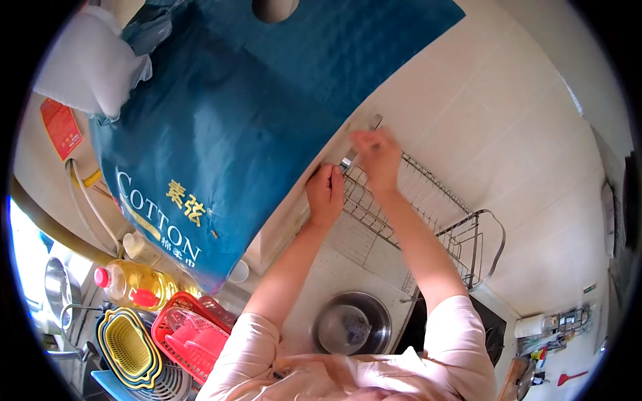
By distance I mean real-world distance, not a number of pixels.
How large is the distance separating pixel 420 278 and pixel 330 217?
180mm

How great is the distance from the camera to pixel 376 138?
302 mm

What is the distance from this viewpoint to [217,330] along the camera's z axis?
30.2 cm

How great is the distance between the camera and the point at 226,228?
74 millimetres

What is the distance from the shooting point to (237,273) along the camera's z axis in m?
0.453

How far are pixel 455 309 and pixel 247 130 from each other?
315 millimetres

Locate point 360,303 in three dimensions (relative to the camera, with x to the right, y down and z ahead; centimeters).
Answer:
(10.0, 28.1, 53.0)

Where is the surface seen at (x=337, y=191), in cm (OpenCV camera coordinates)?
(2.0, -2.1, 32.6)

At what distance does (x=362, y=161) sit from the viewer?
32.3 cm

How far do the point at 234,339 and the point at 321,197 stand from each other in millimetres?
266

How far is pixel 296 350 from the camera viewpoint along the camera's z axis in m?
0.448

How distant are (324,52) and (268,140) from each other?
0.126 feet

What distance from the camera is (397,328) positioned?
55.5cm

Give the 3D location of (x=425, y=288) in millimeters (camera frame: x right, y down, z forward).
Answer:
(163, 137, 286)

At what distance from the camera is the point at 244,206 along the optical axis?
0.069 metres

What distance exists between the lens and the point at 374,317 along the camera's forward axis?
1.687 ft

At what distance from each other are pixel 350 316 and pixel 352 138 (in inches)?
17.28
